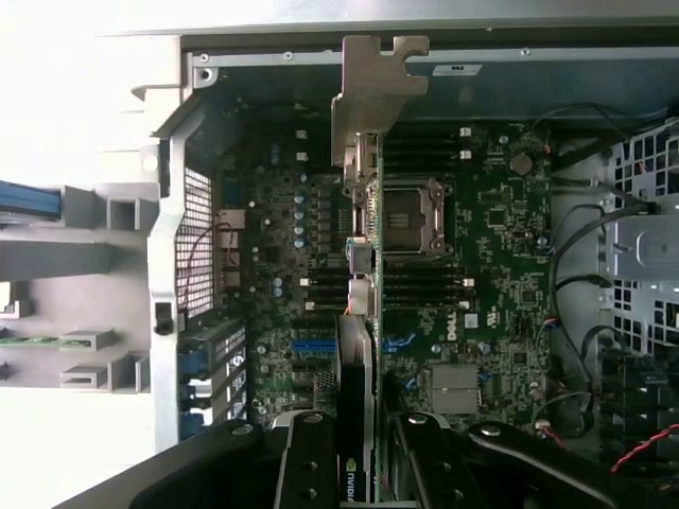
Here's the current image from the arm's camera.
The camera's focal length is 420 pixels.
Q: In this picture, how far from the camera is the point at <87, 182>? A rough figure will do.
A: Approximately 42 centimeters.
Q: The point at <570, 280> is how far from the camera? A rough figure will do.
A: 39 centimeters, roughly.
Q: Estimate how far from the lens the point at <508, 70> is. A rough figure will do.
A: Somewhere near 28 centimeters.
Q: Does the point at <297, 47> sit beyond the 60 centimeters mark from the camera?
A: No
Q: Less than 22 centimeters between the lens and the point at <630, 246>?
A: No
